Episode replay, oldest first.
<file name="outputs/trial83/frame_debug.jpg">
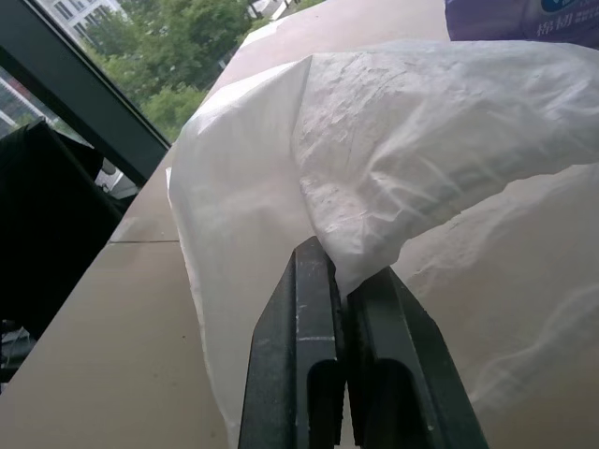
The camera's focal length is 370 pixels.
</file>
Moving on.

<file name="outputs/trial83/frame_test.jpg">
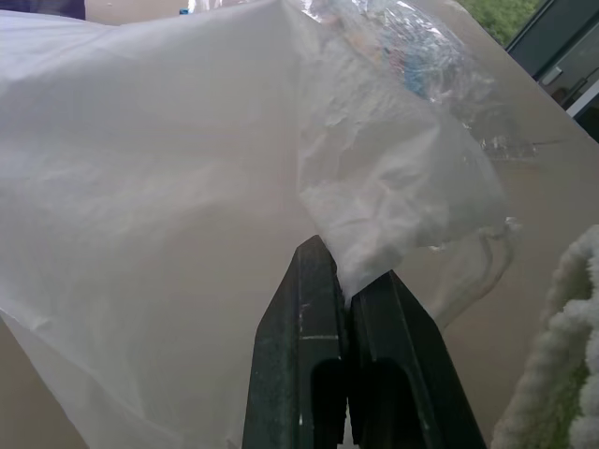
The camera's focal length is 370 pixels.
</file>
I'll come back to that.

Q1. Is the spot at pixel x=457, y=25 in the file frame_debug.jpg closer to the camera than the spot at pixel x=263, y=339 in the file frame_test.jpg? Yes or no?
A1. no

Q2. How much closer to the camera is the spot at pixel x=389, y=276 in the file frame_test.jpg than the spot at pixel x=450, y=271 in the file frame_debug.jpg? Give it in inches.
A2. 3.4

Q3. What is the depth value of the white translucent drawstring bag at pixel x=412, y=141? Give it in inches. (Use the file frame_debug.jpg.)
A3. 3.0

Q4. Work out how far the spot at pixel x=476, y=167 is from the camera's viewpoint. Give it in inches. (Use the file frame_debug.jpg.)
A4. 2.7

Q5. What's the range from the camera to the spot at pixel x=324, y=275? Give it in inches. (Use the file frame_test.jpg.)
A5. 2.7

